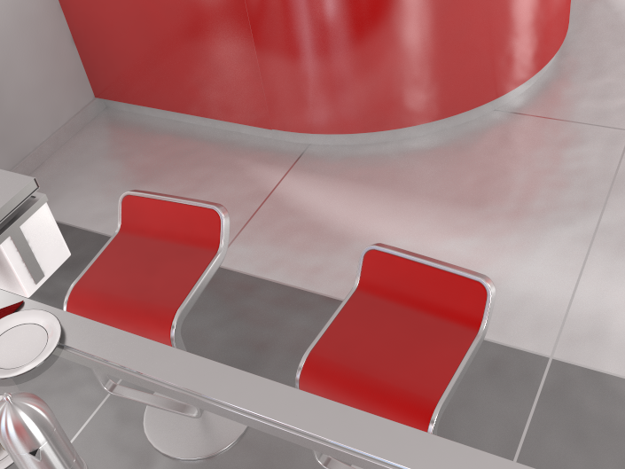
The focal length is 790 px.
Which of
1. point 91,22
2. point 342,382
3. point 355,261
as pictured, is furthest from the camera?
point 91,22

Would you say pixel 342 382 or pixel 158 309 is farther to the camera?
pixel 158 309

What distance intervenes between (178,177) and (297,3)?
1098 millimetres

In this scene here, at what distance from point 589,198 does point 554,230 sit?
27 centimetres

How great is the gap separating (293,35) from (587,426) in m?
2.12

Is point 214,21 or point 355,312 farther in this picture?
point 214,21

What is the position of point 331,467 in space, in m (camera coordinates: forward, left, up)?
(1.55, -0.04, -0.46)

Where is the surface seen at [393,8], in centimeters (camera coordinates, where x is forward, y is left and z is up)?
(351, -36, 101)

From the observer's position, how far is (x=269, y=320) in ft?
10.6

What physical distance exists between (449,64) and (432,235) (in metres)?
0.88

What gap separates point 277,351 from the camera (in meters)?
3.10

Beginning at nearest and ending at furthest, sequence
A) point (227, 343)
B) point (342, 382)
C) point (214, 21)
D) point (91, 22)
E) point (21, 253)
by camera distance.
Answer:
point (21, 253) → point (342, 382) → point (227, 343) → point (214, 21) → point (91, 22)

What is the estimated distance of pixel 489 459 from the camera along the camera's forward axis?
4.96 ft

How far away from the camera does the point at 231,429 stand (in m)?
1.65

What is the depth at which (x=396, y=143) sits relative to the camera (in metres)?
4.01

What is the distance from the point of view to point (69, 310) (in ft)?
7.93

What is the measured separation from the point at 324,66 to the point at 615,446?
2104 mm

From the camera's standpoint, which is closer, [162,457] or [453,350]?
[162,457]

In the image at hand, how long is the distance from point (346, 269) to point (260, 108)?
1.11 meters

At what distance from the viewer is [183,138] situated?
14.2 feet

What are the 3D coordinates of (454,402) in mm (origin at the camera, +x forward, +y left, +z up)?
(2802, -507, -601)

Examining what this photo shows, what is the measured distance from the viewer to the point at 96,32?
13.9 ft

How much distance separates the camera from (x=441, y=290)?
213cm
